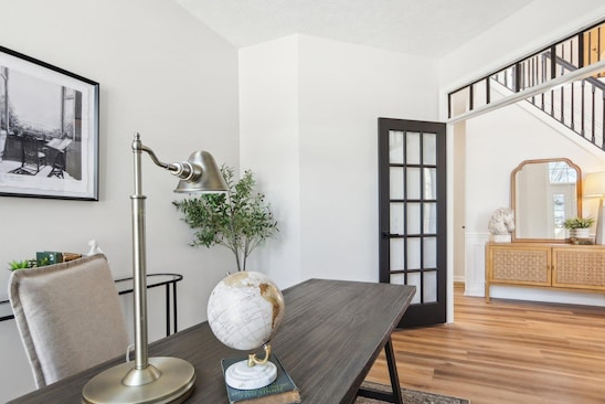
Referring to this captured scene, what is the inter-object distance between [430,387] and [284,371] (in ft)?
6.05

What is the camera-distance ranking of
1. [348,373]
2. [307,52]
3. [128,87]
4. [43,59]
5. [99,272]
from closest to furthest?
[348,373] < [99,272] < [43,59] < [128,87] < [307,52]

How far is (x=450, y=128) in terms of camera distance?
146 inches

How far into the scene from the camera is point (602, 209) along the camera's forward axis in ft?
13.5

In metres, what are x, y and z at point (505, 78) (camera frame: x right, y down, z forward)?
(1.88, -1.14, 3.37)

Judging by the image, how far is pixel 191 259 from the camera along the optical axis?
116 inches

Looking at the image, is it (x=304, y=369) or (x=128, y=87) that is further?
(x=128, y=87)

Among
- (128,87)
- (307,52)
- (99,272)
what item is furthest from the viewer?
(307,52)

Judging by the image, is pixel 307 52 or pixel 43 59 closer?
pixel 43 59

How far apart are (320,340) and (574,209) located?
4.70m

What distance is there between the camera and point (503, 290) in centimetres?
462

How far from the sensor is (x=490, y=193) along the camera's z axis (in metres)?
4.93

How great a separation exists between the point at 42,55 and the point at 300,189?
1961mm

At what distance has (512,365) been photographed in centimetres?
263

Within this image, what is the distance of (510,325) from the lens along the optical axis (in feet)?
11.8

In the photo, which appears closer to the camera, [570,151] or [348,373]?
[348,373]

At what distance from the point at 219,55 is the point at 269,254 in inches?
72.8

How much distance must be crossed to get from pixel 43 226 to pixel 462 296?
15.5ft

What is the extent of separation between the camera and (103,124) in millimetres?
2274

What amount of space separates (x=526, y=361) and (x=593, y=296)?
2.29m

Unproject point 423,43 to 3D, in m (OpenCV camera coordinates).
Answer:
(1.13, -1.48, 3.43)

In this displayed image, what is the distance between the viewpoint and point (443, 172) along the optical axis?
3621 millimetres

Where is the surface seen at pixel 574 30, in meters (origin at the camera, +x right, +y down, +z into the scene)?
(1.83, -1.15, 2.44)
